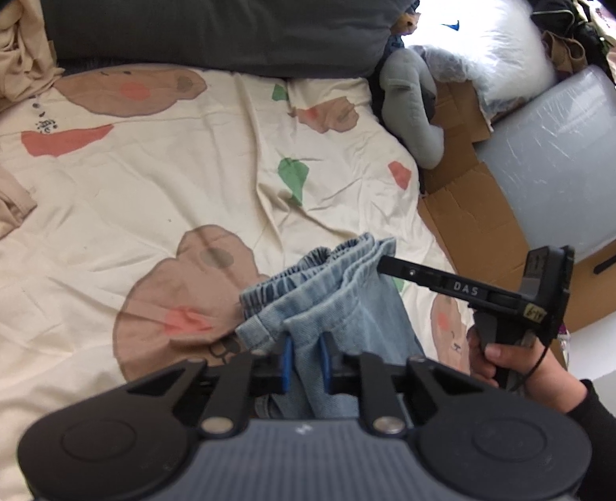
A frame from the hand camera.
Compute the depth of the spot at <124, 99> in camera coordinates. Reply in plain English. That's 24.2cm.
how far away is the spot at <205, 325> from the camera in this shot
Reply in plain English. It's 20.3cm away.
what depth is the spot at <497, 221> at
Reply in plain English. Approximately 65.2cm.
I wonder if the spot at <293, 185> is further away from the camera than the spot at <66, 270>. (yes/no) yes
